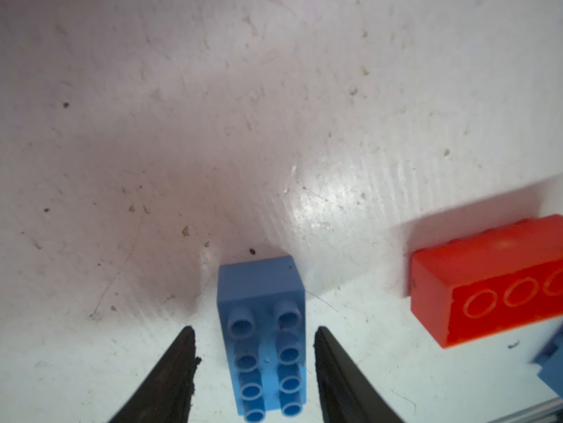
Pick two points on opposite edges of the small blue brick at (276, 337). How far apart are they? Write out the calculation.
Real size ≈ 2.9 cm
Edges: (225, 345), (305, 334)
Apparent size = sqrt((305 - 225)^2 + (345 - 334)^2) = 81 px
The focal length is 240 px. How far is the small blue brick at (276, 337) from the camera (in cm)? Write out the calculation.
Depth = focal length * real size / apparent size = 240 * 2.9 / 81 = 8.6 cm
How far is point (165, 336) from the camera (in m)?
0.110
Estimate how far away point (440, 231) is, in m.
0.103
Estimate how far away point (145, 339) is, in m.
0.109
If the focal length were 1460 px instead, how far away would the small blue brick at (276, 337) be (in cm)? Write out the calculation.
Depth = focal length * real size / apparent size = 1460 * 2.9 / 81 = 52.3 cm
